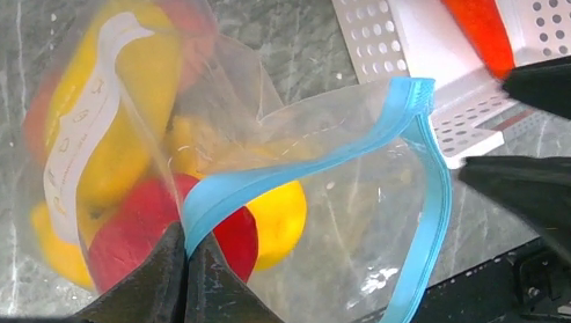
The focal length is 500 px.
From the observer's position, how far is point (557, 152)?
570 millimetres

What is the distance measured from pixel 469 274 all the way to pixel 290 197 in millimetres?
330

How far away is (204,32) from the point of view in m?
0.384

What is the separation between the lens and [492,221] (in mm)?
540

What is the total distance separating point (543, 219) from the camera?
0.195 metres

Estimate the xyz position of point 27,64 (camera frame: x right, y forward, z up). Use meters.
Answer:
(-0.183, 0.334, 0.070)

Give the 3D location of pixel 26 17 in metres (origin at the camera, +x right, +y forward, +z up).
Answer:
(-0.182, 0.331, 0.102)

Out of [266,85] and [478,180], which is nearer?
[478,180]

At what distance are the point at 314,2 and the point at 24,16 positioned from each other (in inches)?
9.04

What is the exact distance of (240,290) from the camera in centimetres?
9.3

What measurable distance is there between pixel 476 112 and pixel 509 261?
0.183m

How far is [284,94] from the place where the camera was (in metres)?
0.424

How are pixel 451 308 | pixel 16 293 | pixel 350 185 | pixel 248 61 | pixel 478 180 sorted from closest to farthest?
1. pixel 478 180
2. pixel 16 293
3. pixel 248 61
4. pixel 350 185
5. pixel 451 308

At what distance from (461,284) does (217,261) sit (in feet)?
1.552

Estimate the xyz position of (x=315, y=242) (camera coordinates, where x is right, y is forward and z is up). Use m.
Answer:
(0.025, 0.451, -0.072)

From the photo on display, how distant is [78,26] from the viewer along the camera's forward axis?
348 millimetres

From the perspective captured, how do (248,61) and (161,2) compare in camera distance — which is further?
(248,61)

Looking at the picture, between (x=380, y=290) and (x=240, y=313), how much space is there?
0.426m

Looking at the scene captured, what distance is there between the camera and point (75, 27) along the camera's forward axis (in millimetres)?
346

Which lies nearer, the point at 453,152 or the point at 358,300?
the point at 453,152

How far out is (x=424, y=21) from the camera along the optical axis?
1.567 ft

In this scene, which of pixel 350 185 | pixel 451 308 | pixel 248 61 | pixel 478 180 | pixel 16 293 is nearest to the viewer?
pixel 478 180

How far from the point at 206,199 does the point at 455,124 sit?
0.375 m
